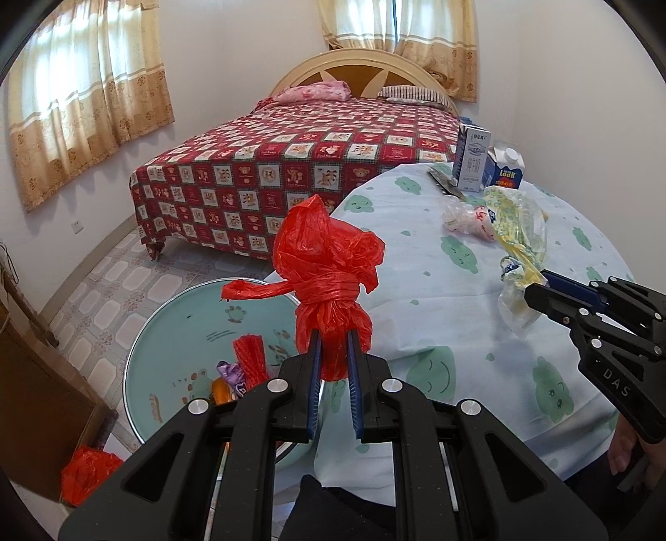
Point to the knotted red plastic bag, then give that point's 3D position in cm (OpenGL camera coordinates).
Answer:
[329, 270], at (-0.2, 0.2, -12.6)

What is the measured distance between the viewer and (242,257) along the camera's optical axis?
4.174ft

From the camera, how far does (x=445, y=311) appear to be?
0.739 ft

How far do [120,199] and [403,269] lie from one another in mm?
2237

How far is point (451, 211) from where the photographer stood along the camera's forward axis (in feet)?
1.05

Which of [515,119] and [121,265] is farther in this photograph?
[515,119]

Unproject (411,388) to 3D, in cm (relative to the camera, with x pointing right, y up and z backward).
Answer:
(2.5, -3.7, -7.4)

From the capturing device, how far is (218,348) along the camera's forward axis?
337 mm

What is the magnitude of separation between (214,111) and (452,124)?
7.954 ft

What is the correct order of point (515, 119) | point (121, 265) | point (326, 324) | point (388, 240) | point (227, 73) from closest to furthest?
point (326, 324) → point (388, 240) → point (121, 265) → point (515, 119) → point (227, 73)

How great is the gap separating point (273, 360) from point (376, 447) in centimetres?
23.9

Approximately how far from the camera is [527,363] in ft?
0.53

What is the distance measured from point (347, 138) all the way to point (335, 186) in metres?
0.17

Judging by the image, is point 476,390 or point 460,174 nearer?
point 476,390

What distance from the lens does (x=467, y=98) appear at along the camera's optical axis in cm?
178.1

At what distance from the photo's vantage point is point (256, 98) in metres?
2.31

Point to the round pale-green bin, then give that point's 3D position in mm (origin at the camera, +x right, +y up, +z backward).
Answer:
(175, 333), at (-200, -75, -275)

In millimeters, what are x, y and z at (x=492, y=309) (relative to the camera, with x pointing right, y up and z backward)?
(167, -37, -231)

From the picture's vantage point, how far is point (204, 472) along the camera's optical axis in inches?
1.84
